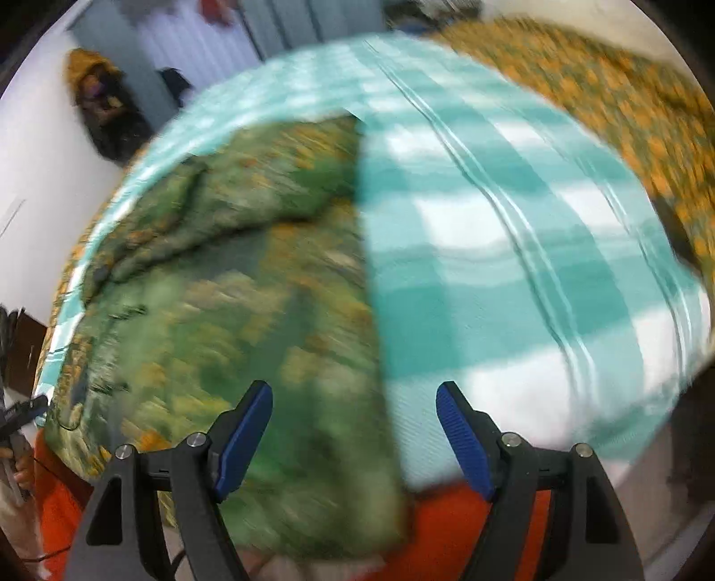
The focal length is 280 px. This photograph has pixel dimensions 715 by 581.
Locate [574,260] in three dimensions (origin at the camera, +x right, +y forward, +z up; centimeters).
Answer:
(18.8, 17.1, 4.1)

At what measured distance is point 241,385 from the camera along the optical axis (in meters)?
0.175

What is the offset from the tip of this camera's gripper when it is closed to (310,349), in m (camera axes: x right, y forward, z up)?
(-0.027, 0.043, 0.011)

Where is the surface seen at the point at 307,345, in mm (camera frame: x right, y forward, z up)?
(-28, 174, -23)

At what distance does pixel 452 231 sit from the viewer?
0.215 metres

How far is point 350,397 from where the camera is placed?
15.6cm

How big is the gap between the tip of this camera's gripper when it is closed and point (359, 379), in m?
0.032

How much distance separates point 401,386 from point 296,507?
97 millimetres

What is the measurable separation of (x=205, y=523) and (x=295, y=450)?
0.109 meters

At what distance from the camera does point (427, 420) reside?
0.150 metres

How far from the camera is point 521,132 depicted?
0.901ft

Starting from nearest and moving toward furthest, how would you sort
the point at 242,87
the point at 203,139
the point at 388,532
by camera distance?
the point at 388,532
the point at 203,139
the point at 242,87

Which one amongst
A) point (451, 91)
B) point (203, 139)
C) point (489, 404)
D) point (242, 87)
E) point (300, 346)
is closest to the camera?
point (489, 404)

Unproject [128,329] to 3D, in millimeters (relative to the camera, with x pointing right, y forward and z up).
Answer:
(-238, 221, -22)

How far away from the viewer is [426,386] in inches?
6.30

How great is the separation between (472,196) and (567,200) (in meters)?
0.110

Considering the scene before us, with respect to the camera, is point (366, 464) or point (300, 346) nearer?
point (366, 464)

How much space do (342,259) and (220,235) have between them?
147 mm

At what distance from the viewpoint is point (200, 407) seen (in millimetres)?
174

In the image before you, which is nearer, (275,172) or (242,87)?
(275,172)

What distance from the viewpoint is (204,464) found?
0.061 meters

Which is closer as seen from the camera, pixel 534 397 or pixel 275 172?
pixel 534 397

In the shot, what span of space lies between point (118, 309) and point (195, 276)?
0.135 meters

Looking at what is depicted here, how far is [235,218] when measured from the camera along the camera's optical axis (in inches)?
9.96

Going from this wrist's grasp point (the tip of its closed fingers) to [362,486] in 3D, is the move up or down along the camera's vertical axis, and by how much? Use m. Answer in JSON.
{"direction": "down", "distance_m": 0.063}

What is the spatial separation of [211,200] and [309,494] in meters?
0.316

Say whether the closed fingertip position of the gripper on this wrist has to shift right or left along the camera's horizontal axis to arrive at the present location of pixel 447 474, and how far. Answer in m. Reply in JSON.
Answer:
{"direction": "right", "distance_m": 0.055}
